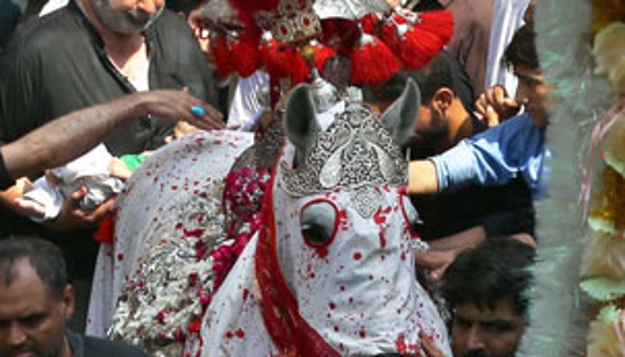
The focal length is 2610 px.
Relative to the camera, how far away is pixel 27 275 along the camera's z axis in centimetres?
691

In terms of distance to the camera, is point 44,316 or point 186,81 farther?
point 186,81

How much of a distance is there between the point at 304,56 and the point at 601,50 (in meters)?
2.50

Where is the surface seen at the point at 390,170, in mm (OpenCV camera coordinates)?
(209, -22, 6939)

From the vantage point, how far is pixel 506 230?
28.9 ft

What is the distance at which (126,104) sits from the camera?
8127 mm

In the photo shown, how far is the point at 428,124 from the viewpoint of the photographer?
29.7 ft

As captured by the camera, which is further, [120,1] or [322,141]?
[120,1]

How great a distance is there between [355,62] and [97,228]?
182 cm

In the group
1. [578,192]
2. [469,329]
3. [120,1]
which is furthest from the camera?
[120,1]

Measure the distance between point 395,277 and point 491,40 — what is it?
144 inches

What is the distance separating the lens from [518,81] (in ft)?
29.2

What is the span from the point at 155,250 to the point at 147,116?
0.86 m

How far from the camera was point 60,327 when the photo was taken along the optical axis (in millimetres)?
6924

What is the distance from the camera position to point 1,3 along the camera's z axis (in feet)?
37.3

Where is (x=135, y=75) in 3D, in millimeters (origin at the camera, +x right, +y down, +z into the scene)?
(-651, -378, 9584)

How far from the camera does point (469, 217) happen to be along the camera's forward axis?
896 cm

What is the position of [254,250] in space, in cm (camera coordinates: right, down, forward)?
(-16, 20, 736)

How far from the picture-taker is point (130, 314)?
785 cm

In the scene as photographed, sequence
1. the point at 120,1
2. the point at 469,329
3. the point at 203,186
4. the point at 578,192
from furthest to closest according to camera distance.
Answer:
the point at 120,1
the point at 203,186
the point at 469,329
the point at 578,192

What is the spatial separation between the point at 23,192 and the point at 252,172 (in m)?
1.60

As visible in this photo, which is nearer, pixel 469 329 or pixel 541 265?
pixel 541 265

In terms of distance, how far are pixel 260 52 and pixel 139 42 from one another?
231 cm
